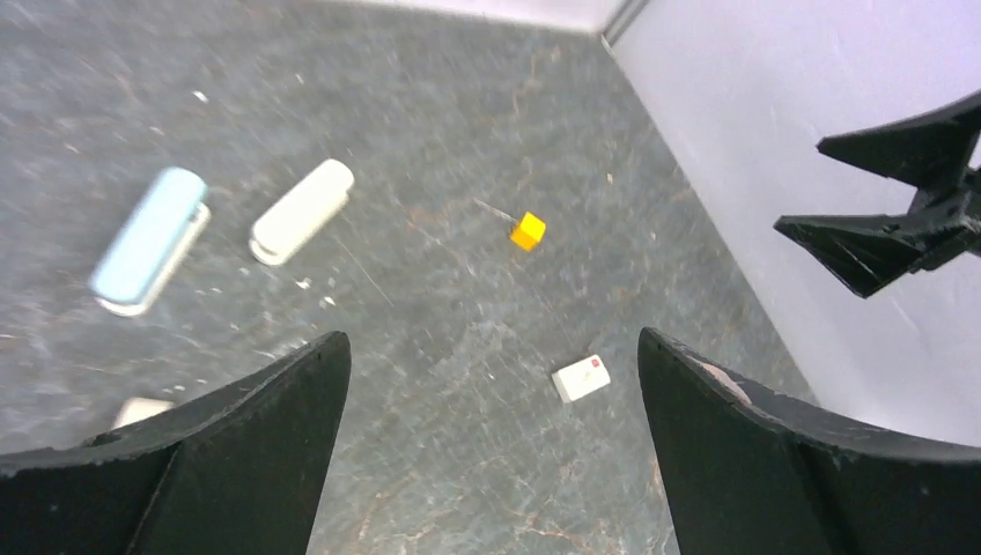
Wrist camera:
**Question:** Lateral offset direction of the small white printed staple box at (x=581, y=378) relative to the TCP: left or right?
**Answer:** right

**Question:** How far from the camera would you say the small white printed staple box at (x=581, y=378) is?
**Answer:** ~48.9 cm

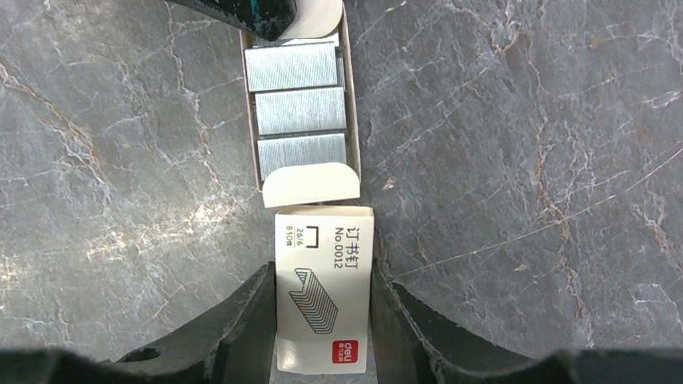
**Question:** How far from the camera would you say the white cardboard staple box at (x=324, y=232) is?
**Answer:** ~13.1 cm

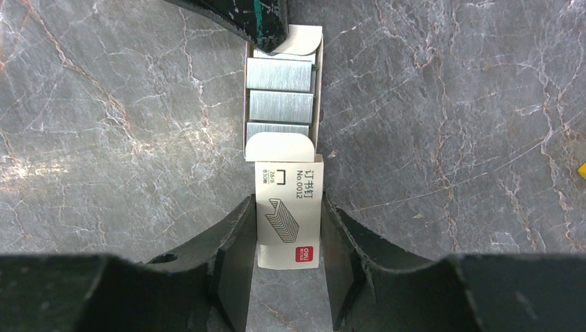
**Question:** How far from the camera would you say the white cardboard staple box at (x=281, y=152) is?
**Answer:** ~12.7 cm

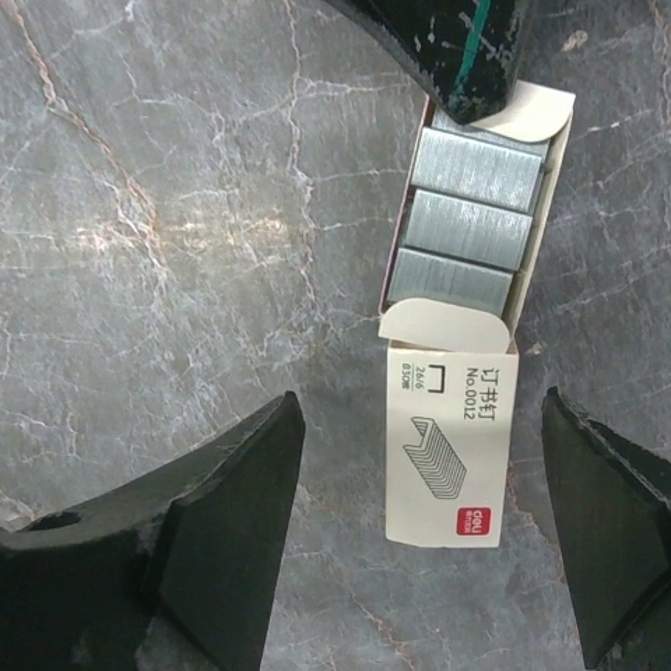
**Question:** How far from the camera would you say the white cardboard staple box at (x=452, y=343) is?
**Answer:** ~13.8 cm

